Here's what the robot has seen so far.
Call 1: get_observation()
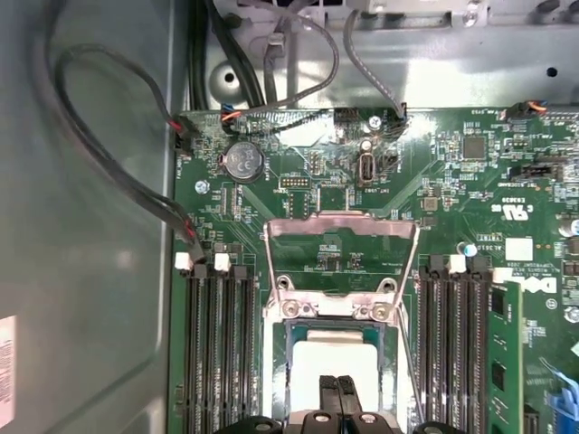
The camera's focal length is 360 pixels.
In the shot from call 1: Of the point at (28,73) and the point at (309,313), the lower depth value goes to the point at (28,73).
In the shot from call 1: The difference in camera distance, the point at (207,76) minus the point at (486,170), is 33 millimeters.
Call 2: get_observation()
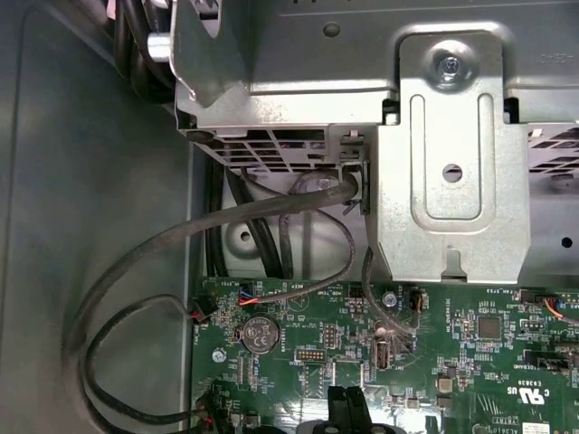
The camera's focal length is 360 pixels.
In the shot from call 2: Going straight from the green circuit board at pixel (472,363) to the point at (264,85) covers 173 millimeters.
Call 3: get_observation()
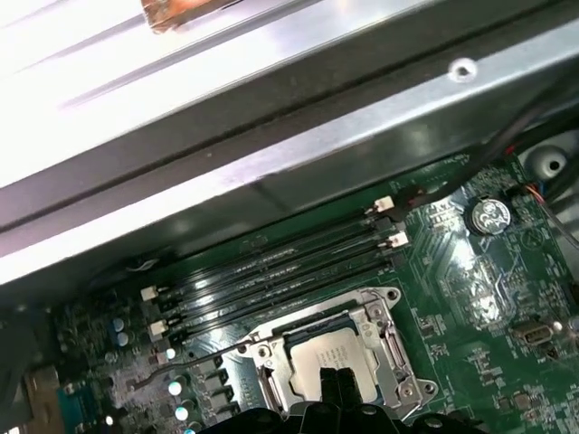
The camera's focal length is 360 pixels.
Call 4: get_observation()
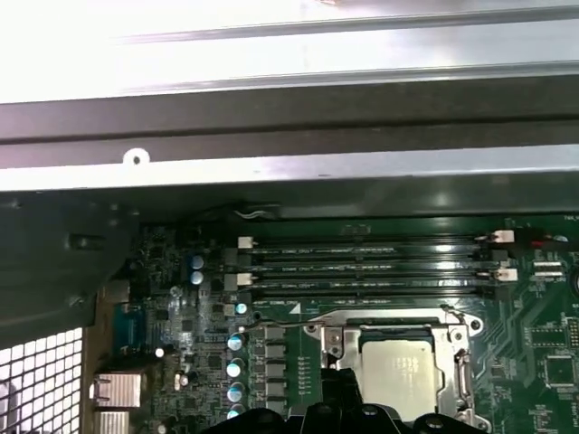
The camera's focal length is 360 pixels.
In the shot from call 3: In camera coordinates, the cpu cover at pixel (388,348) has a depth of 200 millimeters.
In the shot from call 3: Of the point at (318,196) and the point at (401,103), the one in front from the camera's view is the point at (401,103).
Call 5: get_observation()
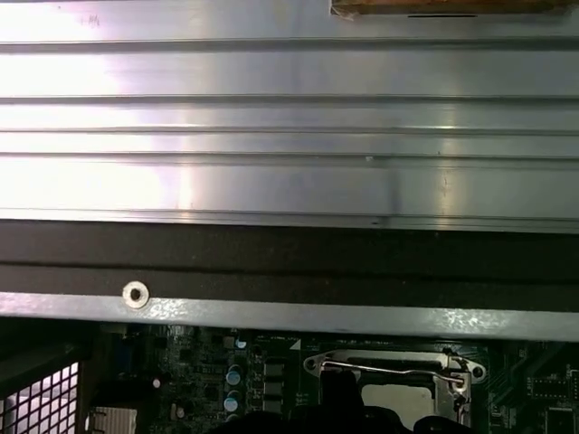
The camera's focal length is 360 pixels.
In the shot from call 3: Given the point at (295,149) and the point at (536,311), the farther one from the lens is the point at (536,311).
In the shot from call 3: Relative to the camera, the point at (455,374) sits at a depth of 200 millimeters.
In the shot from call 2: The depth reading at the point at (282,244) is 219 millimeters.
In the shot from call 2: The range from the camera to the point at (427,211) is 118 millimeters.
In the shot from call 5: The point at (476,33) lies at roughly 238 millimeters from the camera.
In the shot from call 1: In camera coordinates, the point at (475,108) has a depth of 190 millimeters.
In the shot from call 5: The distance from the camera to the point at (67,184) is 257 millimeters.
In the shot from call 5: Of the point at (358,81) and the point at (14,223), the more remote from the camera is the point at (358,81).
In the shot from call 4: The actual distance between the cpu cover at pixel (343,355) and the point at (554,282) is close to 129 millimeters.
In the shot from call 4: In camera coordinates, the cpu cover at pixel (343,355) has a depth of 201 millimeters.
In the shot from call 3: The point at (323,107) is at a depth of 68 millimeters.
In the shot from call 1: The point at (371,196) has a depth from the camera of 193 millimeters.
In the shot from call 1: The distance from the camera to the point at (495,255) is 185 millimeters.
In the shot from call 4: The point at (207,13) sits 264 millimeters from the camera.
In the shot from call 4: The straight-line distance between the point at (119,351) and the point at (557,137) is 226 millimeters.
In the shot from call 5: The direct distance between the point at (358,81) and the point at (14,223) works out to 222 millimeters.
